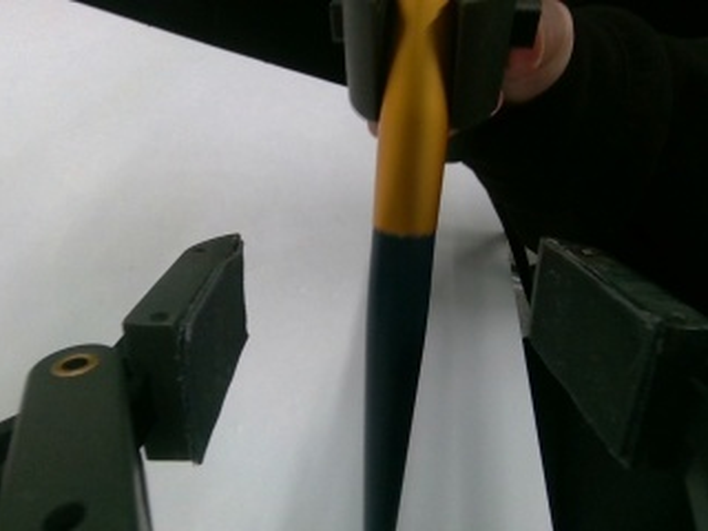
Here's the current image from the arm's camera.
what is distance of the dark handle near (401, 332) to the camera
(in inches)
3.9 in

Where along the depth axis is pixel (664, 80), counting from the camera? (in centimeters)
24.2 cm

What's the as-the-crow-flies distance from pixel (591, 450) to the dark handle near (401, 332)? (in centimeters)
21.6 cm

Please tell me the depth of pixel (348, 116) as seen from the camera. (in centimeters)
44.6 cm

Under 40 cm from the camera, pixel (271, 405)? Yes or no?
yes

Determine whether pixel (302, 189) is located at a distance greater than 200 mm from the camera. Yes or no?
yes

